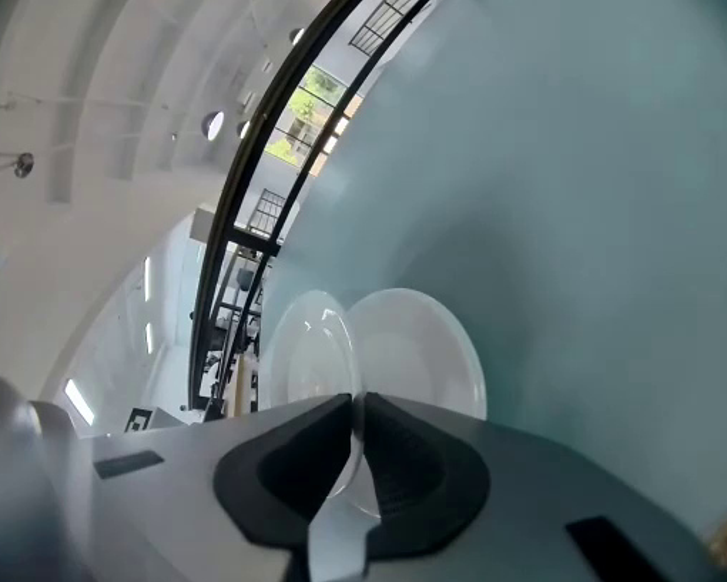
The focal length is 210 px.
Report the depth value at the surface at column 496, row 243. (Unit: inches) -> 4.4
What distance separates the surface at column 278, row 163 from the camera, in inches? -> 229.6
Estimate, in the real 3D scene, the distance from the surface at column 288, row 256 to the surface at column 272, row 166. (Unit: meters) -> 6.993
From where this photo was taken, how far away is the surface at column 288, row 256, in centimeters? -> 54.5
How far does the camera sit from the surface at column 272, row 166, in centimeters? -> 580.5
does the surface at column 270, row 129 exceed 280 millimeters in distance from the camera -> yep
